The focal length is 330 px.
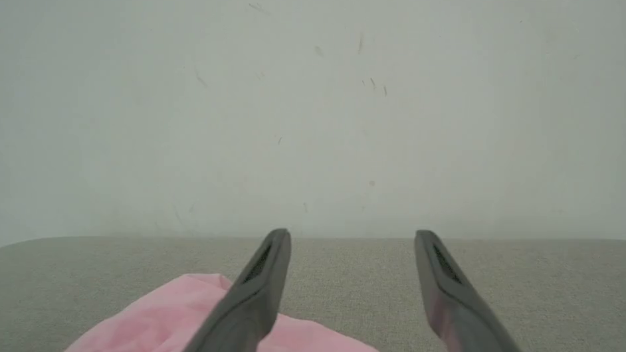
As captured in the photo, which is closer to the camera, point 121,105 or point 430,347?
point 430,347

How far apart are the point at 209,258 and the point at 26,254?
11.64 inches

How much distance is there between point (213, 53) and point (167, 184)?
0.909 feet

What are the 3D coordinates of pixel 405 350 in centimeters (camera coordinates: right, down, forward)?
(7.5, 14.4, 25.6)

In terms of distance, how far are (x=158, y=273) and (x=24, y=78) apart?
50.8 centimetres

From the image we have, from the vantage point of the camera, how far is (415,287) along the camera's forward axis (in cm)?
33.4

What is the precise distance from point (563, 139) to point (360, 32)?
0.35m

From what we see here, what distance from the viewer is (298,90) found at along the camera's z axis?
53.2 cm

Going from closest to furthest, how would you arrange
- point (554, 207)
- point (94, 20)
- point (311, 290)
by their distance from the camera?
1. point (311, 290)
2. point (554, 207)
3. point (94, 20)

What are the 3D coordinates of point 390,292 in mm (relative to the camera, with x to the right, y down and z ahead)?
(80, 122, 329)

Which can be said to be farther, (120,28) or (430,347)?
(120,28)

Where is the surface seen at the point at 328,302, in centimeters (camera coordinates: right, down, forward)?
(1.6, 12.8, 32.5)

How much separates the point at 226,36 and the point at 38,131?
45.4cm

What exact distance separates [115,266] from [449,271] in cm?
47.6

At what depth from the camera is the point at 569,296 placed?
0.963 feet

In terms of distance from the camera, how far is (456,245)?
42.1 cm

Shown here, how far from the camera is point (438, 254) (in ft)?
0.30

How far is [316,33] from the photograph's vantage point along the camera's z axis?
49.2 centimetres

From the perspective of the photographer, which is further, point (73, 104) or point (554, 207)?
point (73, 104)

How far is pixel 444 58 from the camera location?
1.515ft

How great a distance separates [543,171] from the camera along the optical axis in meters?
0.49

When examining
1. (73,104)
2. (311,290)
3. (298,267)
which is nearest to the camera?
(311,290)

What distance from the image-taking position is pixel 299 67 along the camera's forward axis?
0.52m
